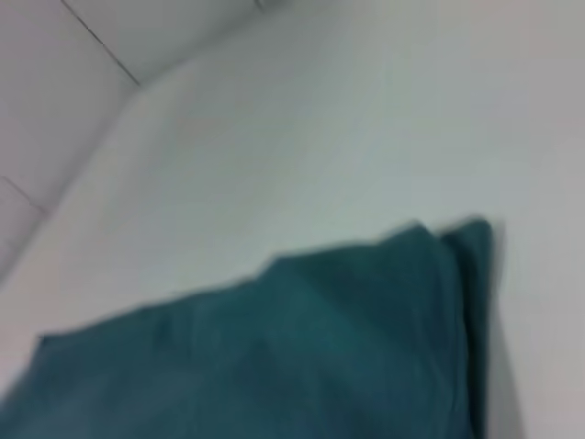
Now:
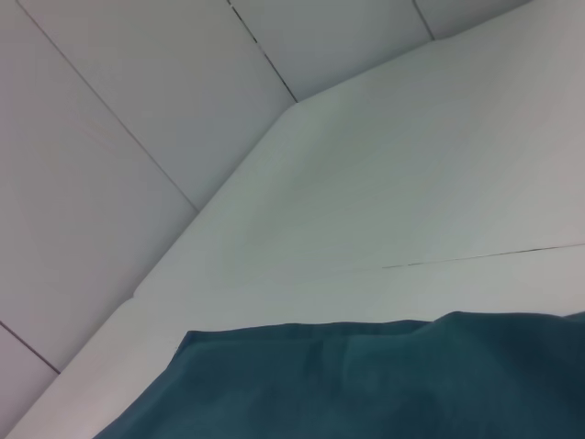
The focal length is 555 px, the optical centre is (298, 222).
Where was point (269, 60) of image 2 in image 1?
[103, 47]
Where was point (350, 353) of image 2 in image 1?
[197, 317]
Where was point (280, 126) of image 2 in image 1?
[126, 115]
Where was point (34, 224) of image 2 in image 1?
out of view
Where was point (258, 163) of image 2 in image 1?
[105, 155]
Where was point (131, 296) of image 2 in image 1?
out of view
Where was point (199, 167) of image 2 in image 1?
[40, 167]
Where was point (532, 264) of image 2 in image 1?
[348, 201]
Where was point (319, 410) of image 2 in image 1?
[169, 379]
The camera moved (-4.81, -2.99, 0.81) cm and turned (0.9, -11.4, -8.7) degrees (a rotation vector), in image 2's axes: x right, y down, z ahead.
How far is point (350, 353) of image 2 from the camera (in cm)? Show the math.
In image 1: (197, 317)
Lens distortion: small
Corrected for the turn = (197, 317) rotated by (-0.9, 11.4, 8.7) degrees = (294, 316)
Shift in x = 294 - 350 = -56 px
Pixels from centre = 294 - 298 = -4 px
Depth = (focal length * move right - pixels from centre * move ahead) / shift = (555 * (-4.81) - (-4) * 0.81) / (-56) = (-2669.55 - (-3.24)) / (-56) = -2666.31 / (-56) = 47.6 cm
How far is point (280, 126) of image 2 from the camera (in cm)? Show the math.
In image 1: (126, 115)
Lens distortion: small
Corrected for the turn = (126, 115) rotated by (-0.9, 11.4, 8.7) degrees = (258, 112)
Shift in x = 258 - 280 = -22 px
Pixels from centre = 258 - 298 = -40 px
Depth = (focal length * move right - pixels from centre * move ahead) / shift = (555 * (-4.81) - (-40) * 0.81) / (-22) = (-2669.55 - (-32.4)) / (-22) = -2637.15 / (-22) = 119.9 cm
